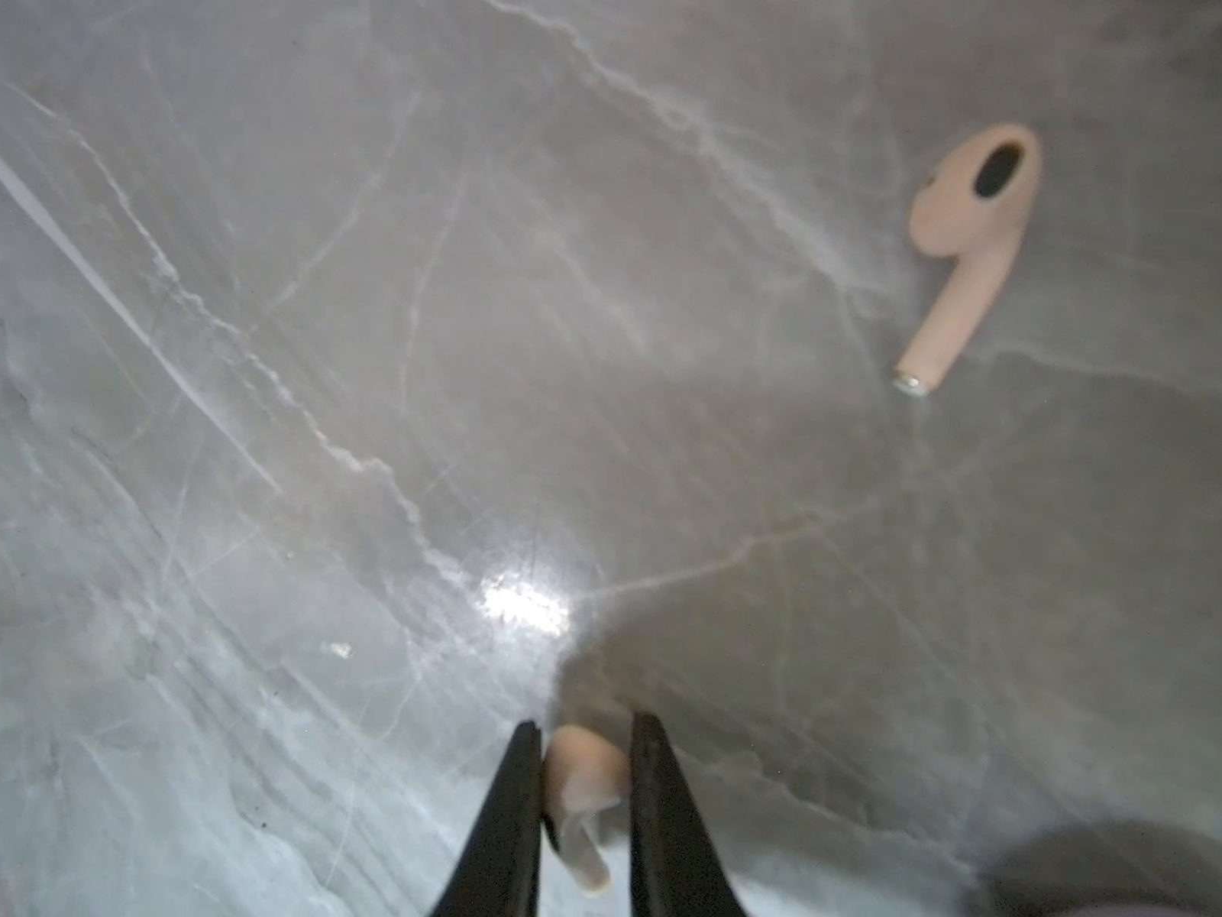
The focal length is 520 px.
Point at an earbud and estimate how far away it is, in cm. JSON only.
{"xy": [972, 202], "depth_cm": 6.4}
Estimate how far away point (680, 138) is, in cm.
8.5
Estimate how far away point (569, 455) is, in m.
0.10
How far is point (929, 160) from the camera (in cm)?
7.7
